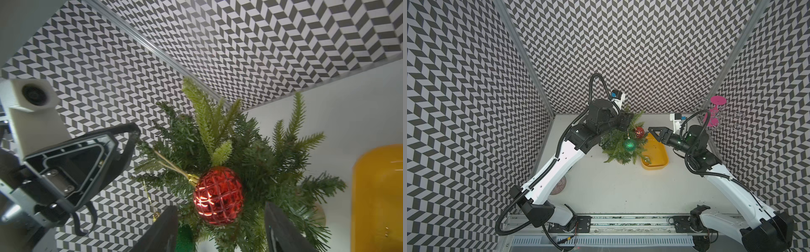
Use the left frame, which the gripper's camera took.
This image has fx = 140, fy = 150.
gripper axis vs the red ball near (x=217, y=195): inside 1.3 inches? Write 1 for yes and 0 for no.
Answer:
1
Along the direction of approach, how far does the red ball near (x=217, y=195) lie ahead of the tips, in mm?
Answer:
The red ball near (x=217, y=195) lies ahead of the gripper tips, along the gripper axis, by 29 millimetres.
